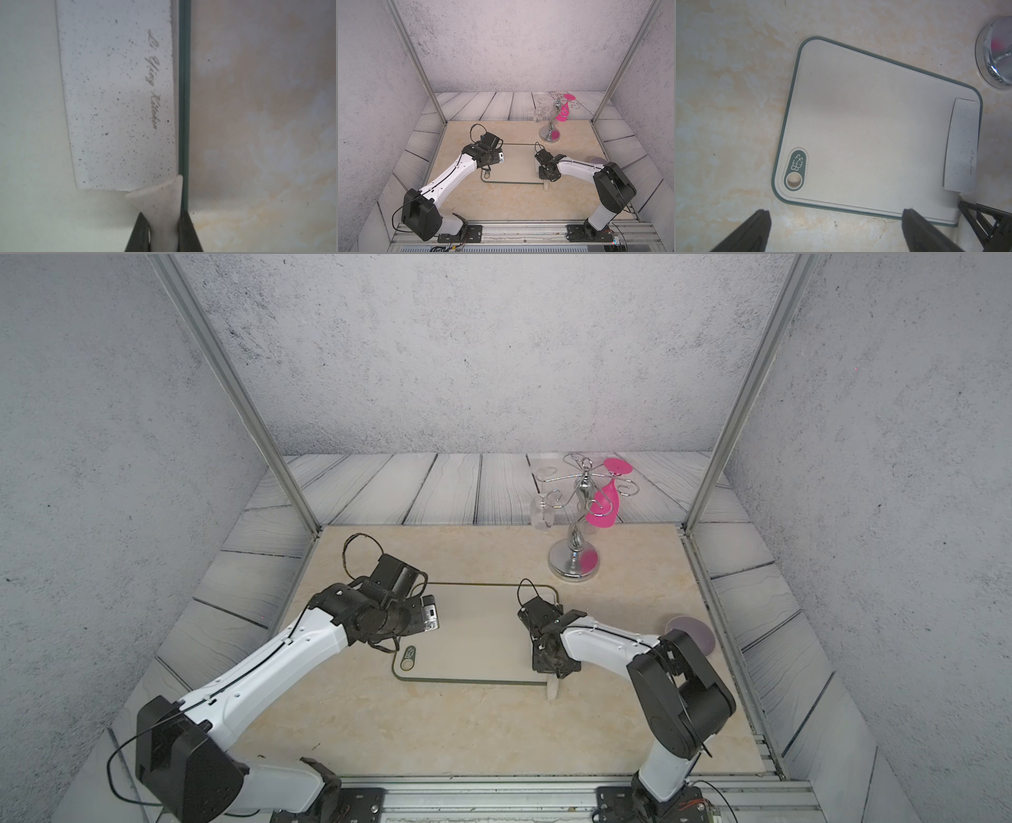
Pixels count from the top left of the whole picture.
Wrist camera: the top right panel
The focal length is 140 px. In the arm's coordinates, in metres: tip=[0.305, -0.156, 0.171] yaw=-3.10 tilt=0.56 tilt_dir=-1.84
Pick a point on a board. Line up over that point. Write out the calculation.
Board: pixel (864, 130)
Where the gripper would land: (811, 164)
Gap right in the picture: about 0.100 m
Gap up in the picture: about 0.055 m
Picture right, in the arm's axes = (cos(yaw), sin(yaw)) = (cos(-3.10), sin(-3.10)) = (-0.999, -0.042)
Picture up, in the arm's axes = (-sin(yaw), cos(yaw)) = (0.042, -0.999)
Move = gap right * picture right + gap up * picture up = 0.100 * (-0.999, -0.042) + 0.055 * (0.042, -0.999) = (-0.098, -0.059) m
Goal = tip + move = (0.305, -0.156) + (-0.098, -0.059) = (0.207, -0.215) m
Length of the move = sqrt((-0.098)^2 + (-0.059)^2) = 0.114 m
Lined up before the move (within 0.02 m)? 0.114 >= 0.02, so no
